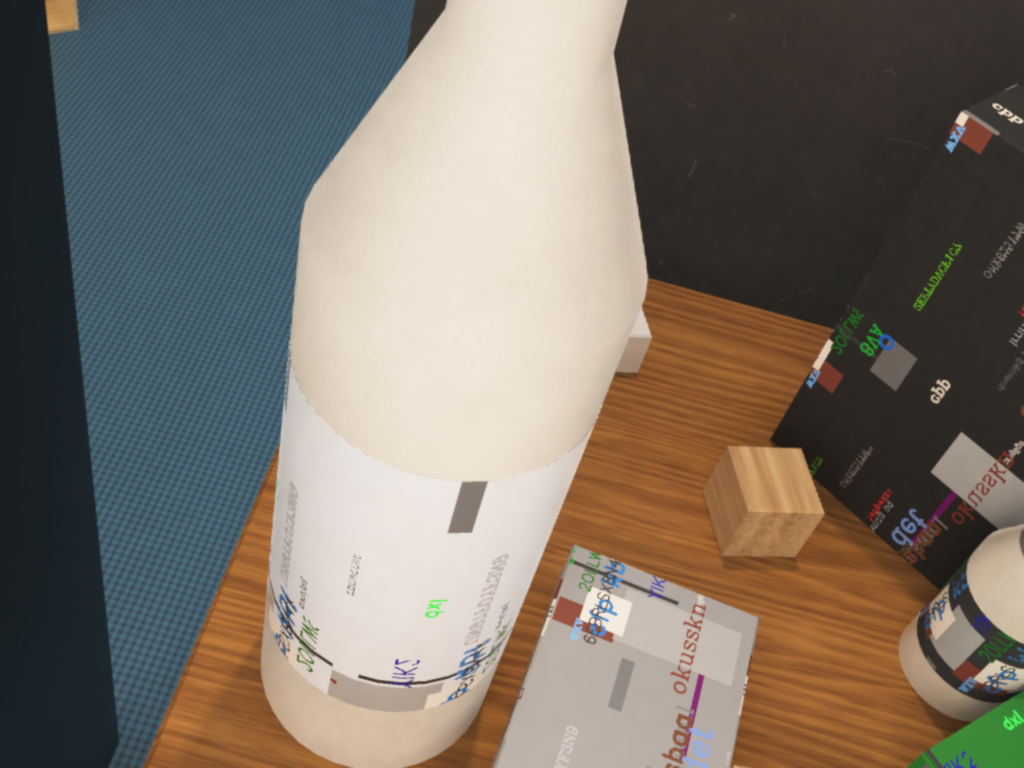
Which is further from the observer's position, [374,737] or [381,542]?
[374,737]

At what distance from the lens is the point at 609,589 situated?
1.287 ft

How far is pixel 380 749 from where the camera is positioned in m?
0.34

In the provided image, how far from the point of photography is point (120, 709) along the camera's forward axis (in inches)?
42.10

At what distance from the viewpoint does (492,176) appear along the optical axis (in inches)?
8.14

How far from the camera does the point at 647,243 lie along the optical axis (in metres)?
0.63

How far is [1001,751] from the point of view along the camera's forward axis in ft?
1.22

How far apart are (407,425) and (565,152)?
0.07 m

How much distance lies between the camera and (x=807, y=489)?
1.415 feet

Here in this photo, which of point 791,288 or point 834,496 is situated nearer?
point 834,496

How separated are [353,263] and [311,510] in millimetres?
78

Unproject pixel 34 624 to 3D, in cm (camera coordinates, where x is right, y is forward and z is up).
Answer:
(-30.2, 72.2, -15.2)

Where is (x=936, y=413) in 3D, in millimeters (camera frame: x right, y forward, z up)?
(156, 419, -11)

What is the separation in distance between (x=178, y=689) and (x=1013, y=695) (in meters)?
0.28

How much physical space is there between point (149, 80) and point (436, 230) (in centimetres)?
165.6

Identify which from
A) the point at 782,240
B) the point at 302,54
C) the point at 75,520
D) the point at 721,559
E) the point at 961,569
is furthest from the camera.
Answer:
the point at 302,54

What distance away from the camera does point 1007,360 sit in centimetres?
38.9
